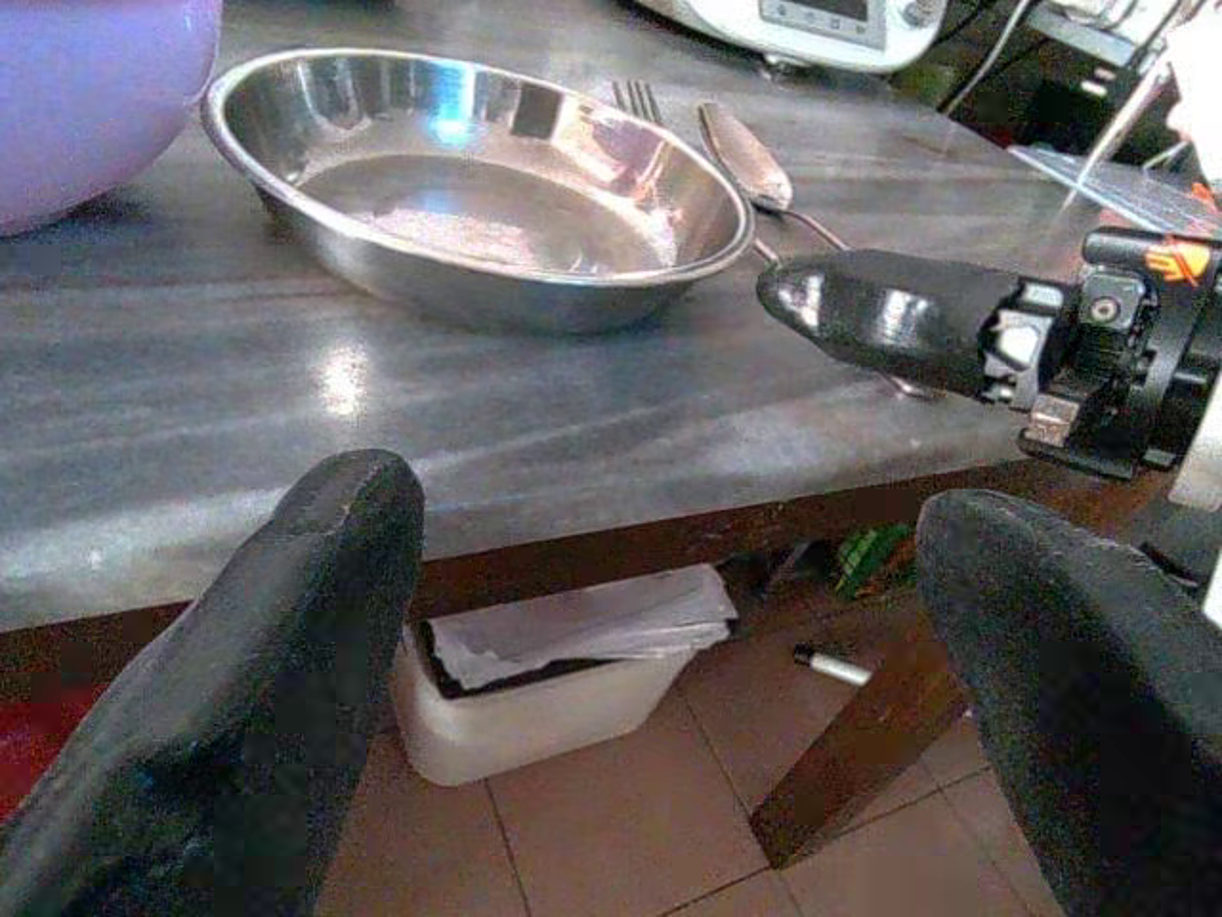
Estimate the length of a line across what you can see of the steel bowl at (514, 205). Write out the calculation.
True size ≈ 14.3 cm
Endpoints: (205, 117), (724, 266)
Size in the image = √((724 − 205)² + (266 − 117)²) = 540 px
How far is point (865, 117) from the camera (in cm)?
56.1
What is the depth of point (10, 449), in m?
0.141
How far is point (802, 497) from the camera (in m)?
0.221
